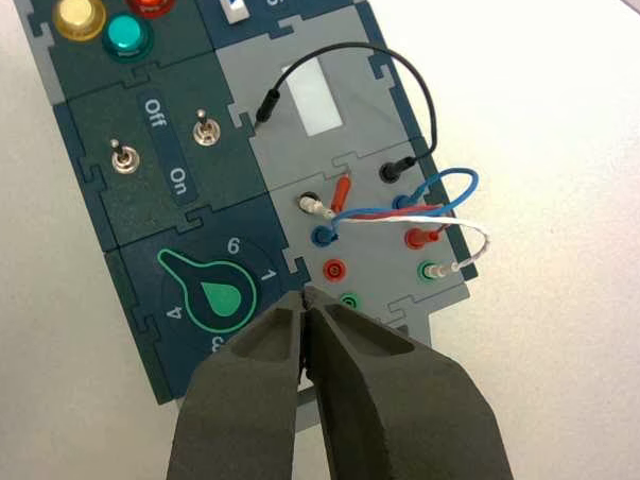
If the camera wanted to lean toward the teal button located at 125,31, which way would it lean, left or right? Return JSON.
Answer: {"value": "left"}
Does the left half of the photo contain more or less of the yellow button located at 79,15 than the right half? Return JSON.
Answer: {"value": "more"}
Which side of the frame should the arm head for if it wants to touch the yellow button located at 79,15: right or left? Return JSON.
Answer: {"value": "left"}
